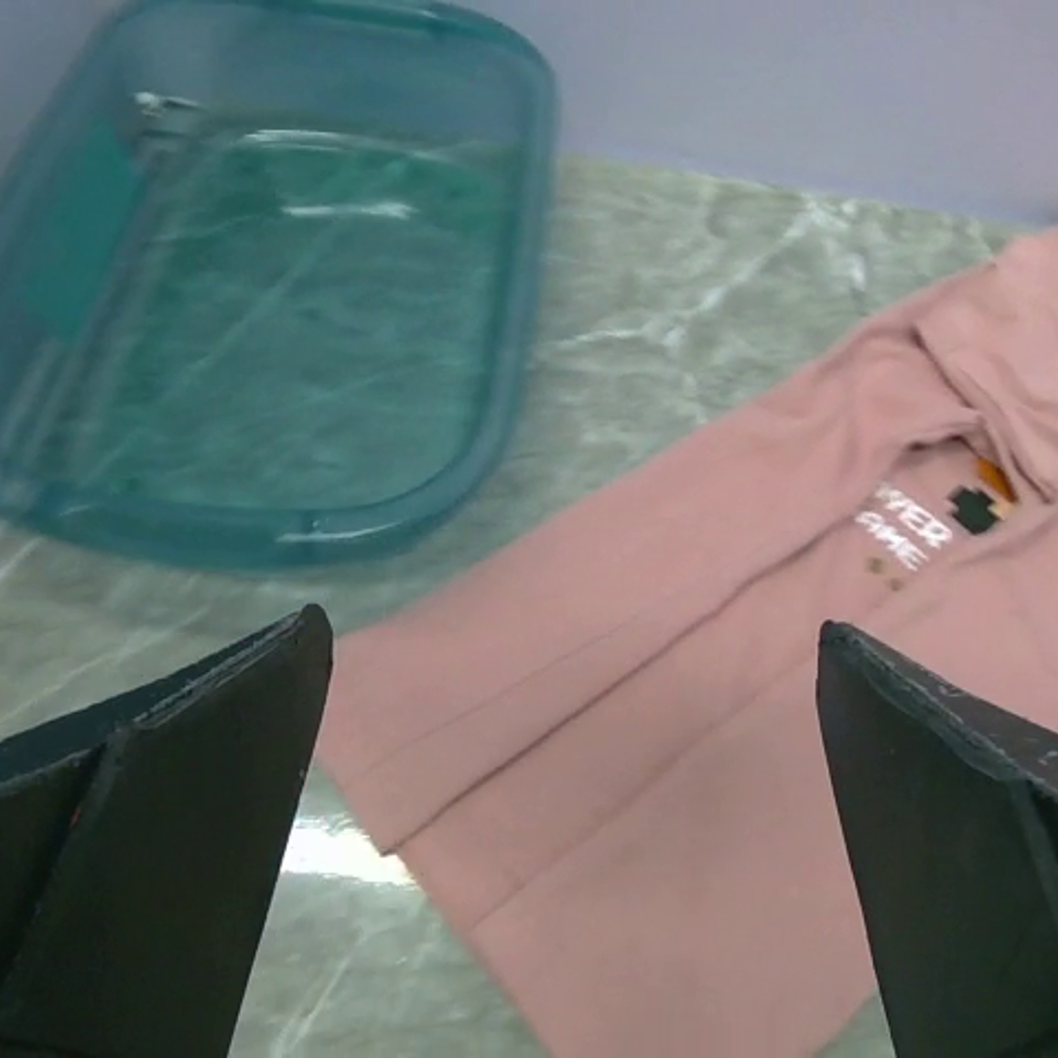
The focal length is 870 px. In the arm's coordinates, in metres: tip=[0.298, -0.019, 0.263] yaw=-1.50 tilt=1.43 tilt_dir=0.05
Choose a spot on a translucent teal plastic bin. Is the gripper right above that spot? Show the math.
Translucent teal plastic bin: pixel (228, 336)
Going straight down, the gripper lands at: (509, 881)
Error right in the picture ≈ -0.175 m
Error up in the picture ≈ 0.278 m
Picture right, in the arm's axes = (cos(yaw), sin(yaw)) = (cos(-1.50), sin(-1.50)) = (0.071, -0.997)
Picture up, in the arm's axes = (-sin(yaw), cos(yaw)) = (0.997, 0.071)
Move = error right × picture right + error up × picture up = -0.175 × (0.071, -0.997) + 0.278 × (0.997, 0.071) = (0.265, 0.194) m
Goal = tip + move = (0.298, -0.019) + (0.265, 0.194) = (0.563, 0.175) m
Distance to move = √(0.265² + 0.194²) = 0.328 m
Lined up (within 0.02 m)? 0.328 ≥ 0.02, so no
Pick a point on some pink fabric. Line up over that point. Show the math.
Pink fabric: pixel (576, 737)
Going straight down, the gripper lands at: (509, 881)
Error right in the picture ≈ 0.026 m
Error up in the picture ≈ 0.062 m
Picture right, in the arm's axes = (cos(yaw), sin(yaw)) = (cos(-1.50), sin(-1.50)) = (0.071, -0.997)
Picture up, in the arm's axes = (-sin(yaw), cos(yaw)) = (0.997, 0.071)
Move = error right × picture right + error up × picture up = 0.026 × (0.071, -0.997) + 0.062 × (0.997, 0.071) = (0.064, -0.022) m
Goal = tip + move = (0.298, -0.019) + (0.064, -0.022) = (0.362, -0.041) m
Distance to move = √(0.064² + (-0.022)²) = 0.068 m
Lined up before moving (within 0.02 m)? 0.068 ≥ 0.02, so no
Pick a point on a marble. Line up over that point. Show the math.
Marble: pixel (693, 287)
Going straight down, the gripper lands at: (509, 881)
Error right in the picture ≈ 0.091 m
Error up in the picture ≈ 0.350 m
Picture right, in the arm's axes = (cos(yaw), sin(yaw)) = (cos(-1.50), sin(-1.50)) = (0.071, -0.997)
Picture up, in the arm's axes = (-sin(yaw), cos(yaw)) = (0.997, 0.071)
Move = error right × picture right + error up × picture up = 0.091 × (0.071, -0.997) + 0.350 × (0.997, 0.071) = (0.355, -0.066) m
Goal = tip + move = (0.298, -0.019) + (0.355, -0.066) = (0.653, -0.085) m
Distance to move = √(0.355² + (-0.066)²) = 0.361 m
Lined up before moving (within 0.02 m)? 0.361 ≥ 0.02, so no
